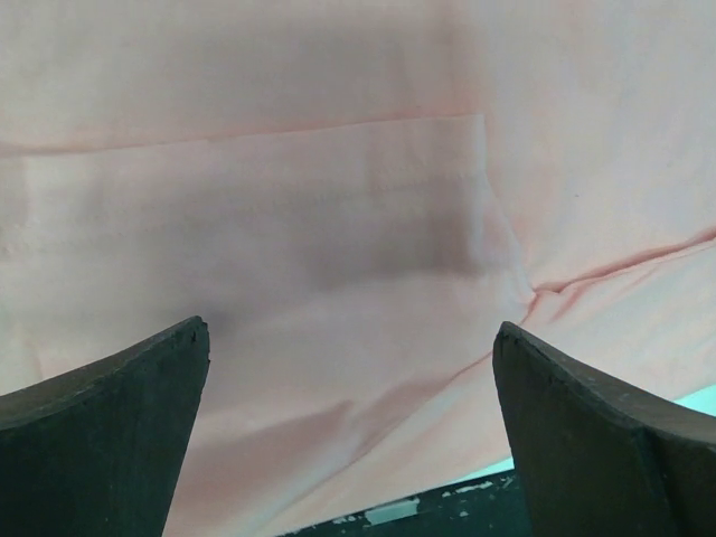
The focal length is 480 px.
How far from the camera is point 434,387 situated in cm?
22.9

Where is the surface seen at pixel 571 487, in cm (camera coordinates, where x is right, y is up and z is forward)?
(4.0, -4.1, 9.0)

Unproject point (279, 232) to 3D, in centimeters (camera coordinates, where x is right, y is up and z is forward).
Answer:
(-2.9, 1.3, 17.9)

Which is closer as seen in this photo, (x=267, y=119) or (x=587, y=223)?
(x=267, y=119)

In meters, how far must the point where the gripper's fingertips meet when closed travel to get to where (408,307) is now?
0.063

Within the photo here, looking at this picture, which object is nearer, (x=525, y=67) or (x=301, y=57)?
(x=301, y=57)

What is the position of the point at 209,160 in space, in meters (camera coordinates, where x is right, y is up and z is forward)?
(-0.049, 0.036, 0.163)

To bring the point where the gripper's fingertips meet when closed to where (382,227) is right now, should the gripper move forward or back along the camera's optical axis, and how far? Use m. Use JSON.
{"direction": "forward", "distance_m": 0.042}

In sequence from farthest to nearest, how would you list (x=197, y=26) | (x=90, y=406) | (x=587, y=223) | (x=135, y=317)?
(x=587, y=223) → (x=135, y=317) → (x=197, y=26) → (x=90, y=406)

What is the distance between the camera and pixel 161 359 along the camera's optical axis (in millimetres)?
115

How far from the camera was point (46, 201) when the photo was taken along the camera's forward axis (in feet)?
0.497

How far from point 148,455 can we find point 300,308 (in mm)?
91

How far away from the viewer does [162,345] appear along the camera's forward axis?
0.117 metres

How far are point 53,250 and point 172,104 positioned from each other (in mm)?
61

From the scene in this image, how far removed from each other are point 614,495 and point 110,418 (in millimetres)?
90

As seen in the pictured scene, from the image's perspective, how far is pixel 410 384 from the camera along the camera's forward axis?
0.224 meters

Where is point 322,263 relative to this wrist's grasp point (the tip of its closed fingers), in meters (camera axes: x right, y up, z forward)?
(-0.011, 0.020, 0.039)

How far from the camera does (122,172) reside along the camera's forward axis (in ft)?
0.511

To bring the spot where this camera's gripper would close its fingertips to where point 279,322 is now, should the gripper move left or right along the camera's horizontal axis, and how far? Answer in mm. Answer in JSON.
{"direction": "left", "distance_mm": 29}

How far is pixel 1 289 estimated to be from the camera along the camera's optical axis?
0.157m

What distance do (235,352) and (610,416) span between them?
0.475ft

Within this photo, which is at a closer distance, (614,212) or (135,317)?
(135,317)

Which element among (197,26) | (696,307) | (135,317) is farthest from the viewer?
(696,307)

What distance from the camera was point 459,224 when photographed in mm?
201

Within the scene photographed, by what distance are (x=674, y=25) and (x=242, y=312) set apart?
0.216m

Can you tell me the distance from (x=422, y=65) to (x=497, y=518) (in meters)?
0.255

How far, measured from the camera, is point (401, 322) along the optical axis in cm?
21.0
